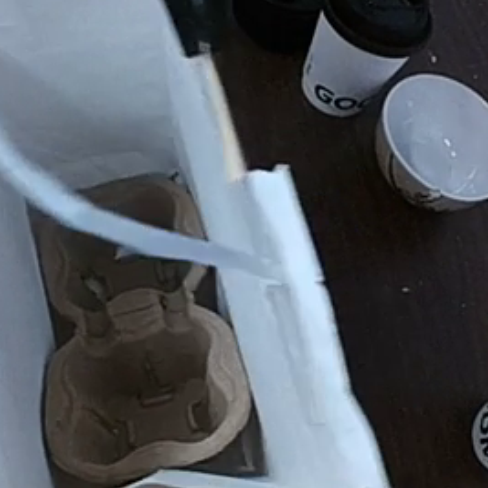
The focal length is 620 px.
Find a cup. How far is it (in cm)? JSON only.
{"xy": [377, 19], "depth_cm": 41.2}
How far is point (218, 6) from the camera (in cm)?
16.5
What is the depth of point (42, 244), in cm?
40.2
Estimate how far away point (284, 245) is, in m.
0.162
